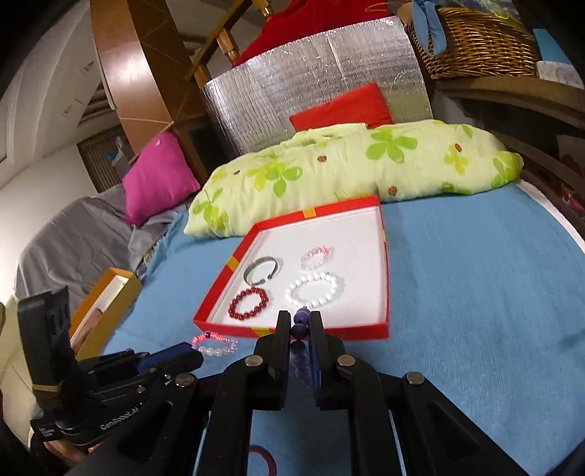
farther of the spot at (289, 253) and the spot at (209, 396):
the spot at (289, 253)
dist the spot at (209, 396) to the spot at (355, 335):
17.4 centimeters
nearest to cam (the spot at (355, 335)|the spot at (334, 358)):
the spot at (334, 358)
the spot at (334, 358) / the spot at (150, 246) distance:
81.5 centimeters
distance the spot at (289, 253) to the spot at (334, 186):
14.9 centimeters
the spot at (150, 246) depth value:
68.6 centimeters
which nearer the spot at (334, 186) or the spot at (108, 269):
the spot at (334, 186)
